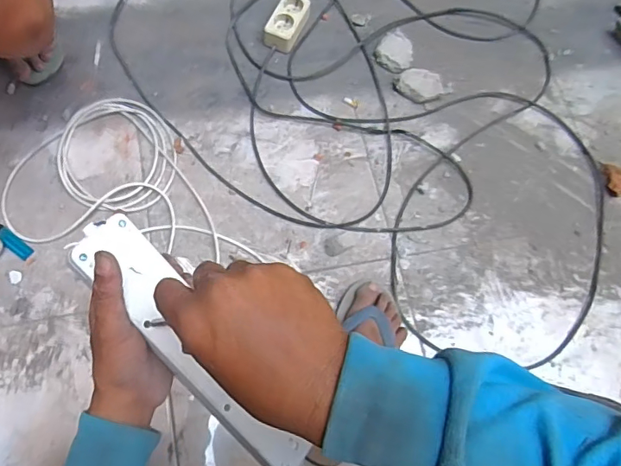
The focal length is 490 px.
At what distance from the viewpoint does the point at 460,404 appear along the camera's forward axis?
230 mm

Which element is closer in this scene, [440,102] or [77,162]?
[77,162]

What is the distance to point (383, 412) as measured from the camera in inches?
9.22

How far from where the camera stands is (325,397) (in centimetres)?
23.8

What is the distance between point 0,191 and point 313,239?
1.762ft

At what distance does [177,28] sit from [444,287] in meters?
0.683

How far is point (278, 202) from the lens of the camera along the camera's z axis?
2.728 feet

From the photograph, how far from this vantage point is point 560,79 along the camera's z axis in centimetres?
99.1

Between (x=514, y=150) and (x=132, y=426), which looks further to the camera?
(x=514, y=150)

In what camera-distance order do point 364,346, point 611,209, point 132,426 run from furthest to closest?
point 611,209 → point 132,426 → point 364,346

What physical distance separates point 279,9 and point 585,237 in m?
0.684

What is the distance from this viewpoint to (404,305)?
803mm

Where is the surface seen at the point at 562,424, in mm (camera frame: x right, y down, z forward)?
(114, 88, 235)

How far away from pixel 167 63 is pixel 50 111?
0.228 meters

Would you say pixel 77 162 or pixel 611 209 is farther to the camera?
pixel 611 209

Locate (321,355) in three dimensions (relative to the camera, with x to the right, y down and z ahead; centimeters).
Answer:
(0.5, 6.2, 24.9)

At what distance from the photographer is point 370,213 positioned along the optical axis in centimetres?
85.1

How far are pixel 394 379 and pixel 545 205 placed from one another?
0.763 m

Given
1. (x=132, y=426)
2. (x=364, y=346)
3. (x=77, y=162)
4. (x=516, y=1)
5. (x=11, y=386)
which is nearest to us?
(x=364, y=346)

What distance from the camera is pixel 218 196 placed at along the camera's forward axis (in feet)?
2.699

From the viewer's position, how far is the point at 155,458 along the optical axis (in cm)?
68.5

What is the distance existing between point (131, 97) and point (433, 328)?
2.164 ft

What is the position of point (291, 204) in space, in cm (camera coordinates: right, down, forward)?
(-3.6, -4.9, 83.5)
